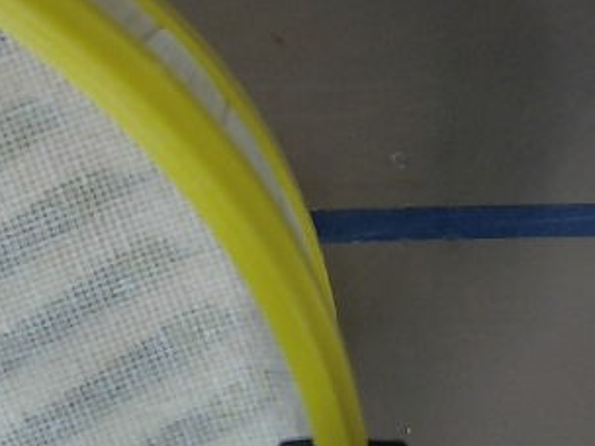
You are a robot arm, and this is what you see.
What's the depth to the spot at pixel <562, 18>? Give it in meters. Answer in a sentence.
Looking through the camera, the spot at pixel <562, 18> is about 0.255 m away.
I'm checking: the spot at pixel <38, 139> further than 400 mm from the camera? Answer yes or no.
No
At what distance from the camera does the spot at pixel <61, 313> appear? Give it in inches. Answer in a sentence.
The range from the camera to the spot at pixel <61, 313> is 6.1 in.
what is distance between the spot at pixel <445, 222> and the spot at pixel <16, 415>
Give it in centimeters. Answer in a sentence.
The spot at pixel <16, 415> lies at a distance from the spot at pixel <445, 222> of about 14.6 cm.
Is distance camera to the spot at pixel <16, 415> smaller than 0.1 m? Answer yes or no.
No
